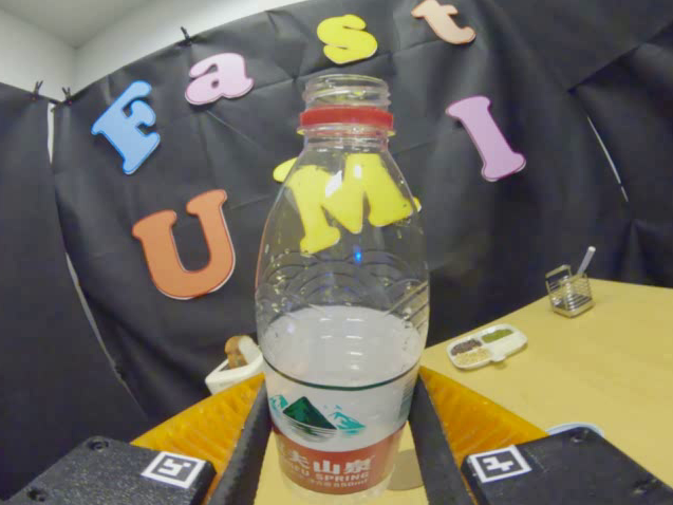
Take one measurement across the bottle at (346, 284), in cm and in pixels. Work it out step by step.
Actual size ≈ 5.8 cm
Edges: (256, 284), (428, 284)
Size in pixels = 428 - 256 = 172 px
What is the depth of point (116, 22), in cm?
114.7
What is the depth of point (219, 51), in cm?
103.0
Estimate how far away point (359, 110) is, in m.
0.10
